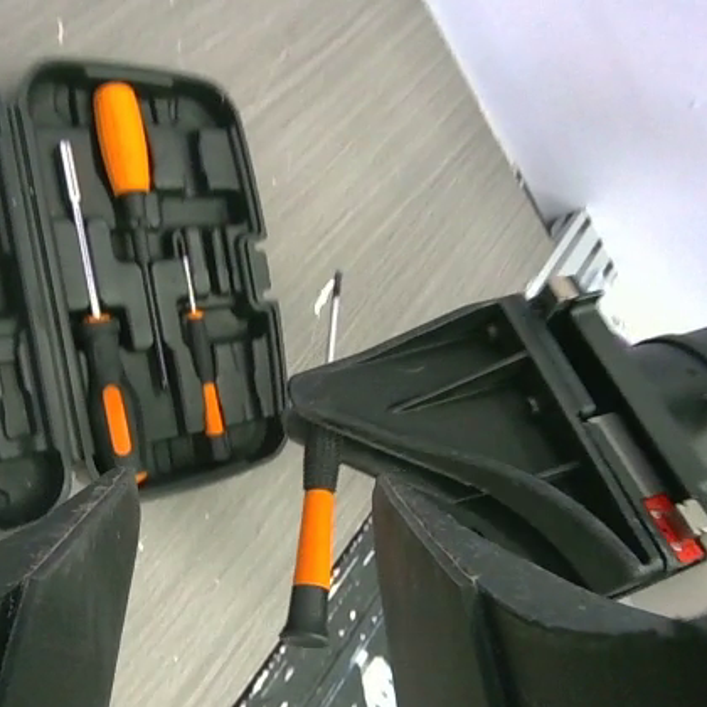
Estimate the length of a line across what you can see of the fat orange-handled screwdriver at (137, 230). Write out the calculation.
Physical size: about 17.9 cm
Edge pixels: (113, 83), (164, 387)
Size in the image = sqrt((164 - 113)^2 + (387 - 83)^2) = 308 px
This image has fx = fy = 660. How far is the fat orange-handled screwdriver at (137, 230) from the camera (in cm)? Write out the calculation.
Depth = focal length * physical size / size in the image = 660 * 17.9 / 308 = 38.4 cm
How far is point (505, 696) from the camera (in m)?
0.068
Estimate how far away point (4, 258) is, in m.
0.353
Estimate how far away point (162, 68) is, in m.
0.433
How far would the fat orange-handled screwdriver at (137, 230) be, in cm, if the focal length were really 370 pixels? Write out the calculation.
Depth = focal length * physical size / size in the image = 370 * 17.9 / 308 = 21.5 cm
